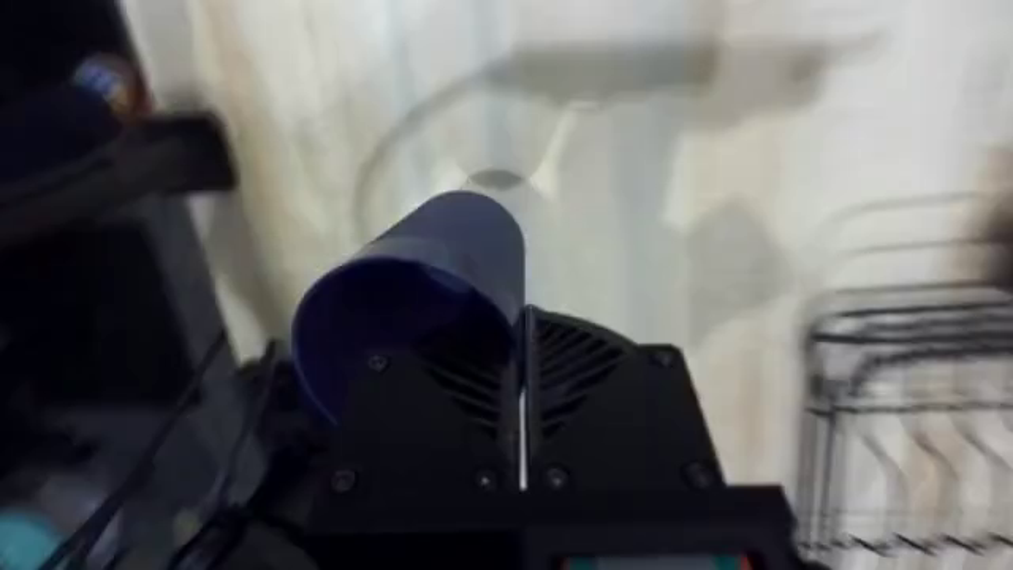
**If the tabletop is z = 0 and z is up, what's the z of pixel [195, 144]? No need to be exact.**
0.02 m

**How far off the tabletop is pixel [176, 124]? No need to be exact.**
0.02 m

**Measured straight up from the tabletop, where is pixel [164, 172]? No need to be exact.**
0.04 m

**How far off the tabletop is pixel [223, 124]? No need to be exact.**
0.00 m

